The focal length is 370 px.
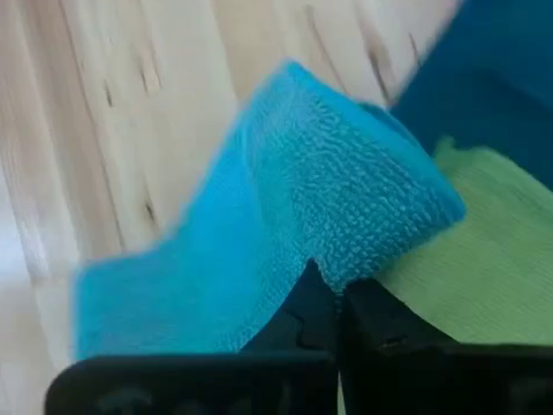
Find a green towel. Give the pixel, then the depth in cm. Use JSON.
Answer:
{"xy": [507, 271], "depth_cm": 17.9}

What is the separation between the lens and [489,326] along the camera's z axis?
0.181 meters

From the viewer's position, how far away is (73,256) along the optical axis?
25.0cm

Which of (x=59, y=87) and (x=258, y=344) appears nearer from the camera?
(x=258, y=344)

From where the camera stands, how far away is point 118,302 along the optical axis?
0.775 ft

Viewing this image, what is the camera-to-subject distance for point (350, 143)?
10.4 cm

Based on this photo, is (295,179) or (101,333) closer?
(295,179)

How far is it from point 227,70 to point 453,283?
6.68 inches

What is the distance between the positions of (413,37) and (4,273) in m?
0.302

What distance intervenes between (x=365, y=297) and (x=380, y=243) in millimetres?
25

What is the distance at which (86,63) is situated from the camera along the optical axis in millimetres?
243

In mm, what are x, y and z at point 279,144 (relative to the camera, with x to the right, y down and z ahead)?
(1, -21, 125)

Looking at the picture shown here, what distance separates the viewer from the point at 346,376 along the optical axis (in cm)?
8.2

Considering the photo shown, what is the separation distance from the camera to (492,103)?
184 mm

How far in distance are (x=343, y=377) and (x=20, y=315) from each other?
0.265m

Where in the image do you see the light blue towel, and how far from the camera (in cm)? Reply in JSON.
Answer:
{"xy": [323, 249], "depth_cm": 10.8}

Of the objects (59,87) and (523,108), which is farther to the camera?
(59,87)

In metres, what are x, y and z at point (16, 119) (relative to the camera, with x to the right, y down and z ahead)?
(-0.176, -0.060, 0.258)

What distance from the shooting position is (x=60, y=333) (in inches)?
10.03
